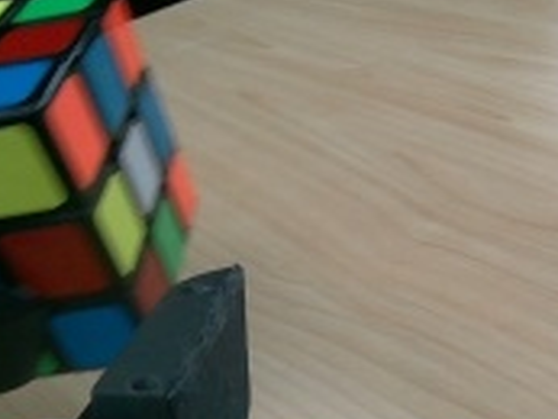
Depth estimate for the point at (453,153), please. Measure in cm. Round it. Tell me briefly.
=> Its depth is about 33 centimetres.
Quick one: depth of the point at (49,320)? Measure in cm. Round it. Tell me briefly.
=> It's about 14 centimetres away.
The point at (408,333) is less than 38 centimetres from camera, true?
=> Yes.
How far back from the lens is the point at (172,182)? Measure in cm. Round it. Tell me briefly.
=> The depth is 16 centimetres.
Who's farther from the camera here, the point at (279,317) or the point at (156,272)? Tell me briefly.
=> The point at (279,317) is farther.
